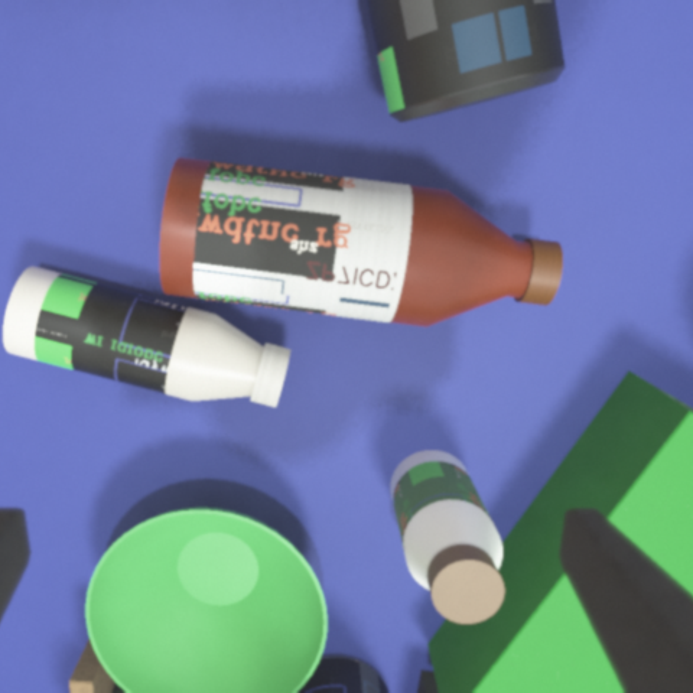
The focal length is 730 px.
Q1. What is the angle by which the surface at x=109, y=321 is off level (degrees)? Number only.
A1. 30

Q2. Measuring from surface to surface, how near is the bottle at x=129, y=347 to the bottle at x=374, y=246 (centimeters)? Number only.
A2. 0.8

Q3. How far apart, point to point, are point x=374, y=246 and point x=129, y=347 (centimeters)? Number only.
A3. 12.4

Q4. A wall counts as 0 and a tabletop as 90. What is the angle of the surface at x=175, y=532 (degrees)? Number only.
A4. 44

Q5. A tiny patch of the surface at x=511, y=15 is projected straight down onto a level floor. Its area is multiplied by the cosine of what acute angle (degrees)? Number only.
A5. 17

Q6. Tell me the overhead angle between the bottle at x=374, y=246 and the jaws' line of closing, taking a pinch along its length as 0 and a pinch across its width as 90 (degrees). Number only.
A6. 7

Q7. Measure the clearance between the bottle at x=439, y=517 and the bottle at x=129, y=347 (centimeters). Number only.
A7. 7.8

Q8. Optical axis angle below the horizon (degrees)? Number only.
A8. 76

